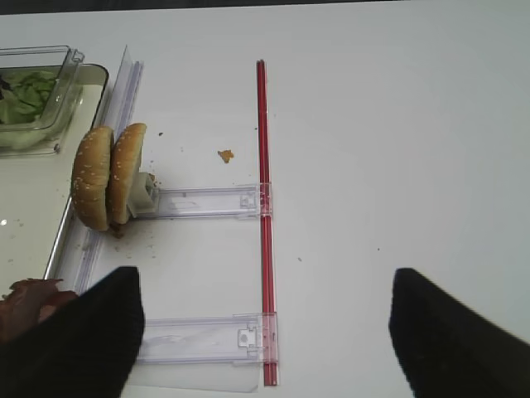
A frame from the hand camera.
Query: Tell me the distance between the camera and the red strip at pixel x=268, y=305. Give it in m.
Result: 0.347 m
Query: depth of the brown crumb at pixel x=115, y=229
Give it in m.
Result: 0.389 m
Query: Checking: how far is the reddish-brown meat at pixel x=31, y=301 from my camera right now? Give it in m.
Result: 0.275 m
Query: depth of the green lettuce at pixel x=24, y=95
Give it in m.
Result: 0.471 m
